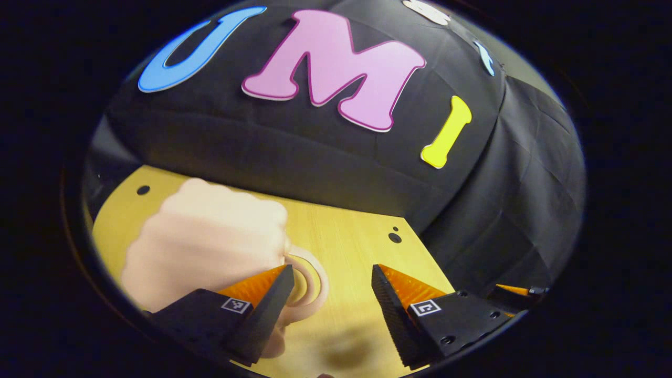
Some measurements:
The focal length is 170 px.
Tell which is farther away: the point at (415, 95) or the point at (261, 95).
[A] the point at (415, 95)
[B] the point at (261, 95)
[A] the point at (415, 95)
Straight-line distance, the point at (247, 82) to the point at (421, 112)?
[A] 9 inches
[B] 19 inches
[C] 13 inches
[D] 27 inches
[C] 13 inches
Looking at this photo, what's the depth of the point at (307, 75)?
[A] 4 inches
[B] 8 inches
[B] 8 inches
How far does the point at (421, 112) lie from the point of view of this shot?
[A] 12 inches
[B] 18 inches
[A] 12 inches
